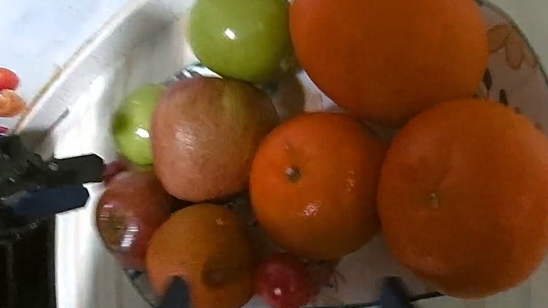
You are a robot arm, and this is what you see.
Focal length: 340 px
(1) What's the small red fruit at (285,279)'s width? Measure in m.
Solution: 0.025 m.
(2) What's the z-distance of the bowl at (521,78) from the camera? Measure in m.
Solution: 0.116 m.
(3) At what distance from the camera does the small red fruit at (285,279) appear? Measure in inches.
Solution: 5.3 in.
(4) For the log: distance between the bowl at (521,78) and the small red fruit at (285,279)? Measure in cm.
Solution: 13.6 cm.
